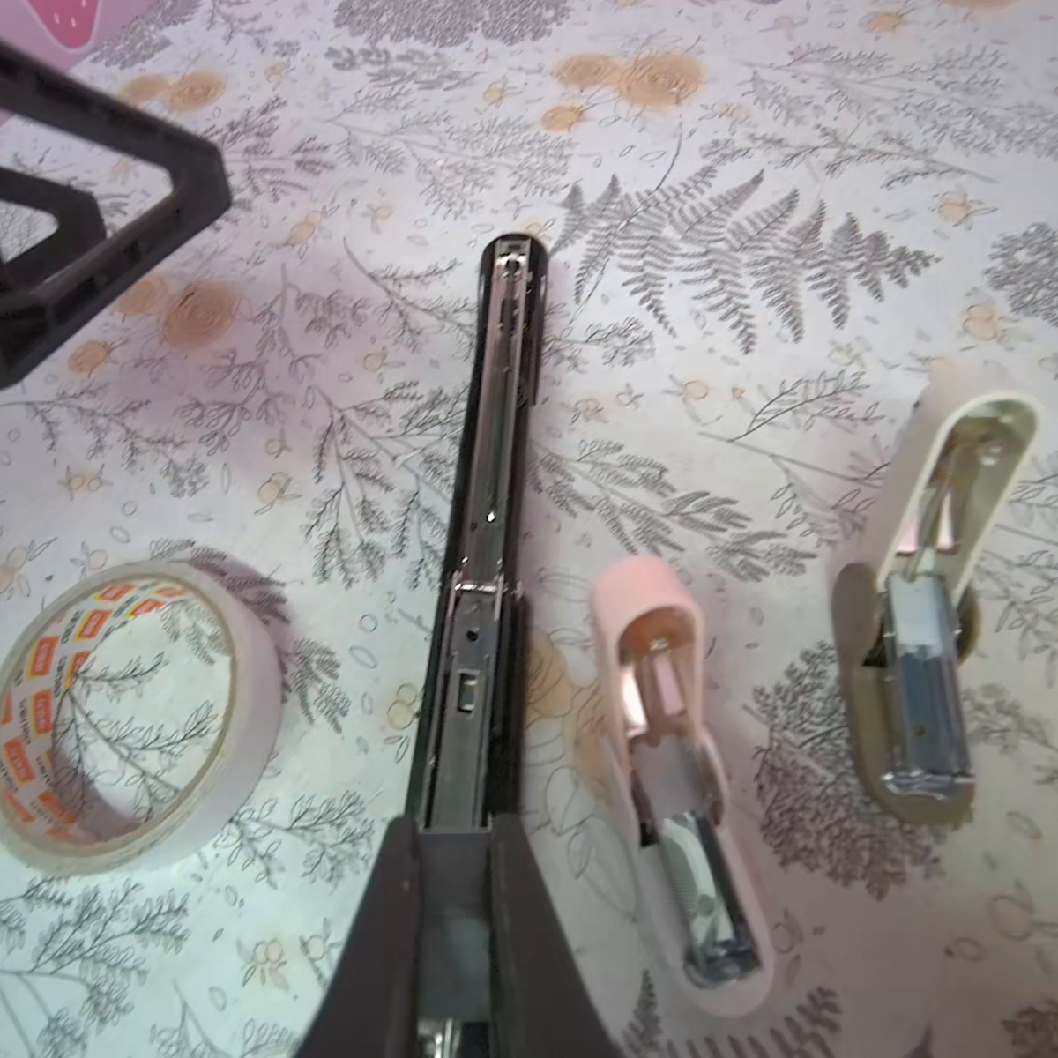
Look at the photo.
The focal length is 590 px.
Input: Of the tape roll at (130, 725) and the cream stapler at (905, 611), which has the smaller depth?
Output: cream stapler
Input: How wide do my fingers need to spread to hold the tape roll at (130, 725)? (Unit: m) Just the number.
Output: 0.09
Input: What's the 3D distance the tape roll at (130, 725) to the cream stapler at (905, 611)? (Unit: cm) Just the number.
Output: 25
